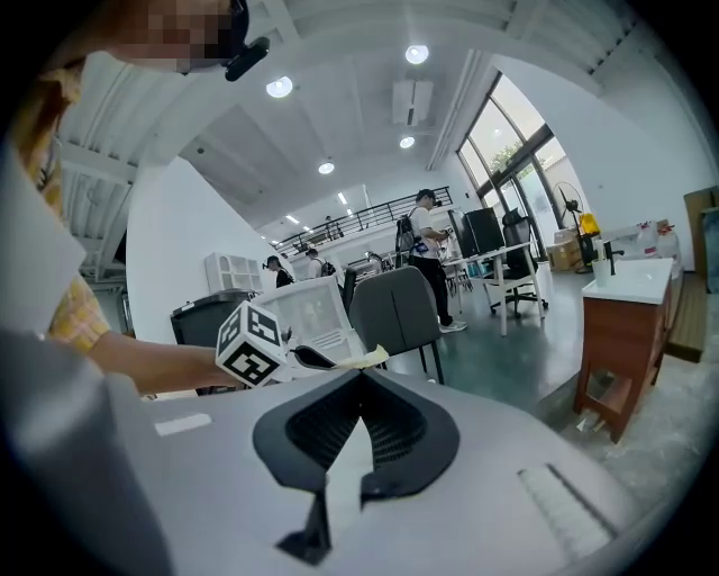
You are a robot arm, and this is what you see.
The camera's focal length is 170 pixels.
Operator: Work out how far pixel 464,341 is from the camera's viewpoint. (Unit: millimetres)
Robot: 1419 mm or so.
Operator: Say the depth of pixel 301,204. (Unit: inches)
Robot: It's roughly 223.3 in from the lens.
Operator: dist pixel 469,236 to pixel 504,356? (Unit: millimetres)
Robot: Looks like 1116 mm.
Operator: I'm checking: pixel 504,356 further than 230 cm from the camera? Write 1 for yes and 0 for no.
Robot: 0
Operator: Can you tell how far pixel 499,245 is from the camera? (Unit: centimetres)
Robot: 148.1 cm or so.
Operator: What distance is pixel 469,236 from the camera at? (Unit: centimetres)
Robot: About 147.6 cm.
